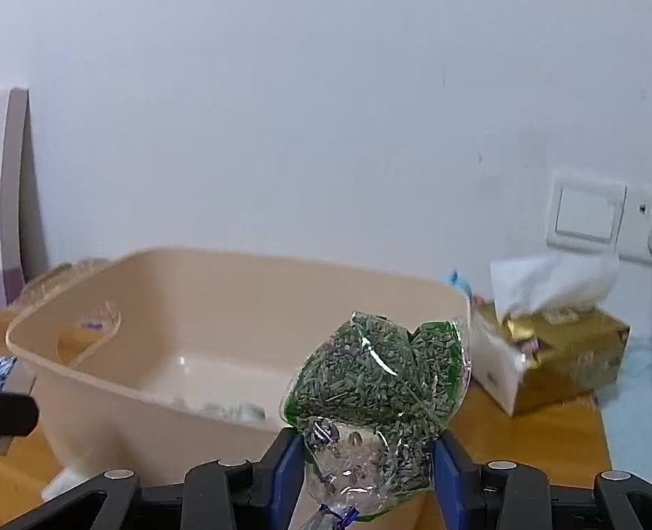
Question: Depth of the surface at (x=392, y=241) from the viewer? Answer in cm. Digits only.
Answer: 63.5

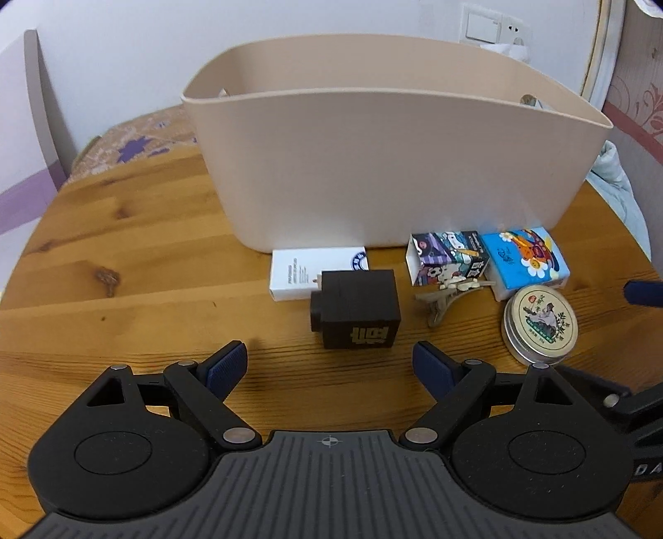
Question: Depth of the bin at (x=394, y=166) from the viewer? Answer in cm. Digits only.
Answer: 14.6

